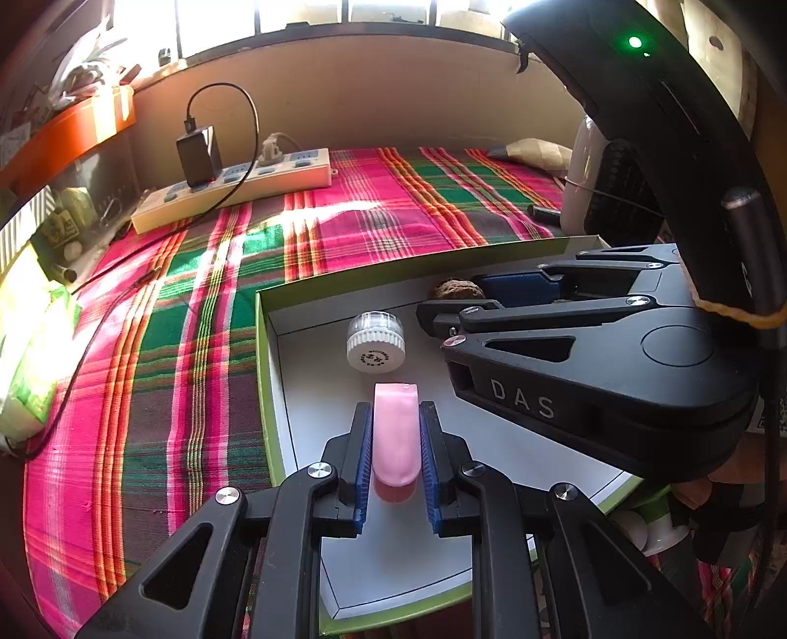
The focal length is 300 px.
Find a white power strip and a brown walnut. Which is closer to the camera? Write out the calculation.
White power strip: pixel (279, 181), depth ≈ 27.5 cm
Brown walnut: pixel (455, 290), depth ≈ 14.9 cm
Comparison: 14.9 < 27.5
Answer: brown walnut
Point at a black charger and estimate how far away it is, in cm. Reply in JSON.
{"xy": [196, 153], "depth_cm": 23.5}
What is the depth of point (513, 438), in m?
0.13
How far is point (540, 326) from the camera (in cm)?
7.9
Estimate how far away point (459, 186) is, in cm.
30.8
